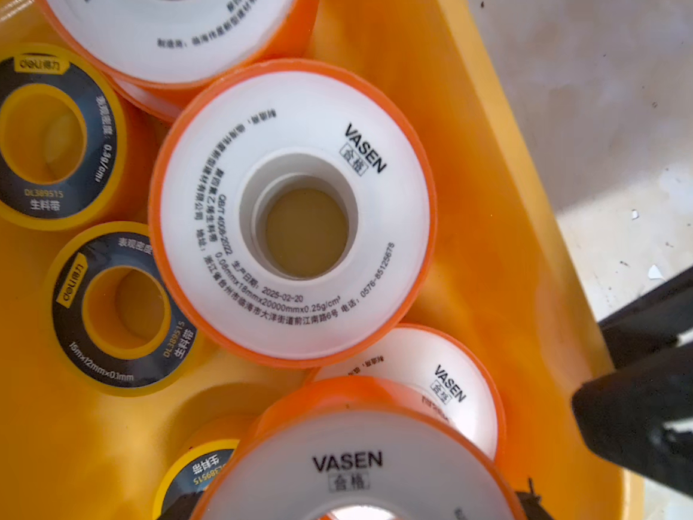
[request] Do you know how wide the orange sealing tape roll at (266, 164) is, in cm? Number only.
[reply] 6.9
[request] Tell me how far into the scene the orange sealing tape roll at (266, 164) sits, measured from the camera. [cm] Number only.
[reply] 9.7
